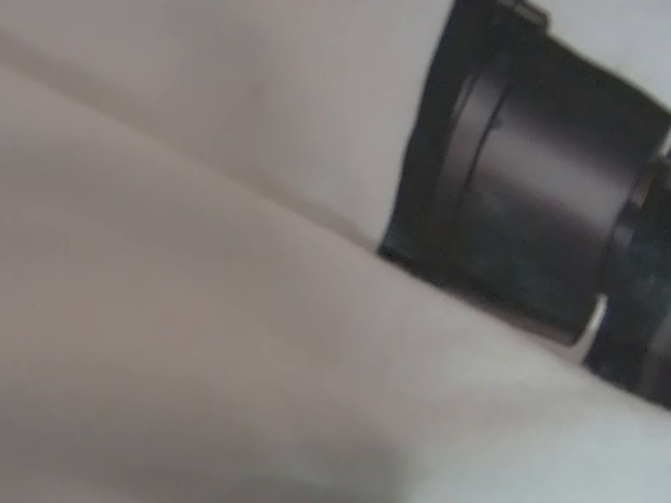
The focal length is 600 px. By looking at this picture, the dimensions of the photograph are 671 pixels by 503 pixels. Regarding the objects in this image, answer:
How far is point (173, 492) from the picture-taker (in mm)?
90

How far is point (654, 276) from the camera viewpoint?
0.372 feet

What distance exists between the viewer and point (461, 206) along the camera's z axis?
96 millimetres

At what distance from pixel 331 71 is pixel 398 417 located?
0.053 meters

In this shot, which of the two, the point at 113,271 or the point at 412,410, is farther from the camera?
the point at 412,410

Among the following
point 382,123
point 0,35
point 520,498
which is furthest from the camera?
point 520,498

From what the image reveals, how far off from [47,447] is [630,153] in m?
0.099

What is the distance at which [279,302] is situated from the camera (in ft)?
0.292

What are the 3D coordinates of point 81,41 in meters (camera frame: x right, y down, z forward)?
(-0.031, -0.024, 0.071)

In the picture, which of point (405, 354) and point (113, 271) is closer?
point (113, 271)

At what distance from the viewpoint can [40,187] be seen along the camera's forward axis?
0.073m

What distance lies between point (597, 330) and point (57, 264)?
9.0cm

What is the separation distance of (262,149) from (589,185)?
54 mm

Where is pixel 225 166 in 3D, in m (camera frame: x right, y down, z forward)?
(-0.015, -0.011, 0.081)

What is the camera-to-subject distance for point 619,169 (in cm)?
10.5

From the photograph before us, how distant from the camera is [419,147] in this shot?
0.091 m

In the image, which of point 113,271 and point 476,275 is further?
point 476,275

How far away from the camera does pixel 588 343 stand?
11.2cm

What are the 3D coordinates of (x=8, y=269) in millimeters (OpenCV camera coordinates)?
(-43, 2, 73)

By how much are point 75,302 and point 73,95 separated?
0.025 m

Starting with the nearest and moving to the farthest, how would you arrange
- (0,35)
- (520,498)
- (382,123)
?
1. (0,35)
2. (382,123)
3. (520,498)

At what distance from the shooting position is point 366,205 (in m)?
0.090
